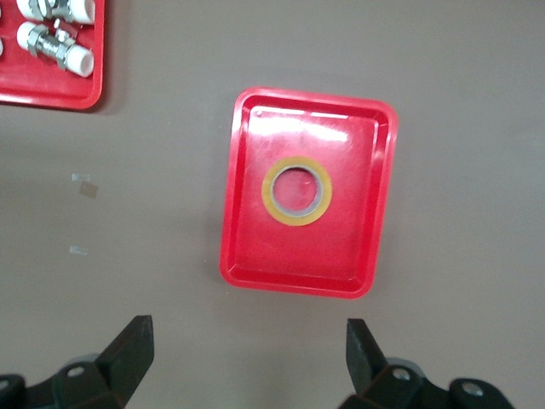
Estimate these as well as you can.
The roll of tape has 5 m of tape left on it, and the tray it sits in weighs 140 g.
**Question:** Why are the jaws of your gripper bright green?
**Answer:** They aren't green; they're black.

**Question:** how far away is the tray near x=297, y=260 from the camera in this shot
Roughly is fine.
**Answer:** 58 cm

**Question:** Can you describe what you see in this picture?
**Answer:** Your two black gripper jaws are open above a grey surface with a red tray holding a yellow roll of tape, and part of another red tray with metal and white fittings is at the top left.

**Question:** Depth of the spot at pixel x=403, y=229 from the viewer? Roughly is fine.
**Answer:** 58 cm

**Question:** Please verify whether the lens is less than 30 cm from the spot at pixel x=239, y=273. (yes/no)
**Answer:** No

**Question:** What is the distance between the camera and the spot at pixel x=463, y=297? Roughly is fine.
**Answer:** 59 cm

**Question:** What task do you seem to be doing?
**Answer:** Possibly picking up or placing a ring-shaped roll

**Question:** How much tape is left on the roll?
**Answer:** There are 5 m of tape left on the roll.

